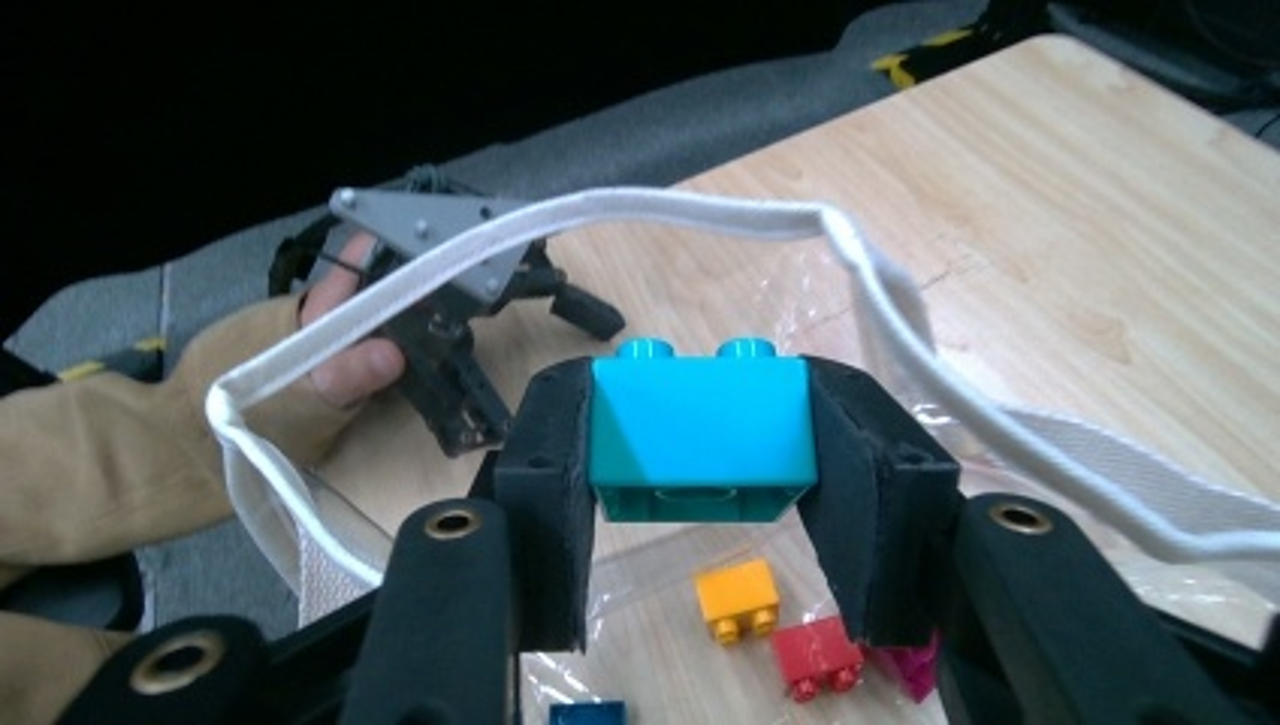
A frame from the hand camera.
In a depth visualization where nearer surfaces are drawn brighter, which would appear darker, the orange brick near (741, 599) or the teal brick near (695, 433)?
the orange brick
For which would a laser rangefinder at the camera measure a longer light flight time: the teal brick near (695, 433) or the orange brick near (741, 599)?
the orange brick
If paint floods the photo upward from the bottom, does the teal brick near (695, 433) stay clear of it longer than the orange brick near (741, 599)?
yes
